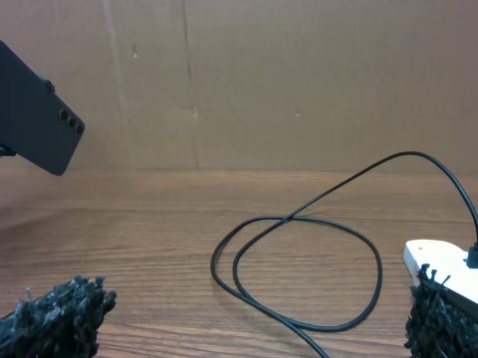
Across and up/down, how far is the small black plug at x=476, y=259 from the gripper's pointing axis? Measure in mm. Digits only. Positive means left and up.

[-192, -114]

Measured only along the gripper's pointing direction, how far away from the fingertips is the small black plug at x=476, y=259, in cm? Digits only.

16.0

